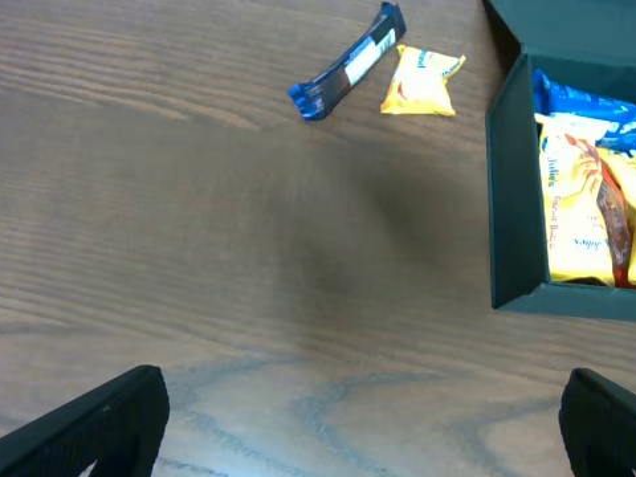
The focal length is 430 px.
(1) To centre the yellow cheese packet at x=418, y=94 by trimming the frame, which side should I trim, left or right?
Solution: left
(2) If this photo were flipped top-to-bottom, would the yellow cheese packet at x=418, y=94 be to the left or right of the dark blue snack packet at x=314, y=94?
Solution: right
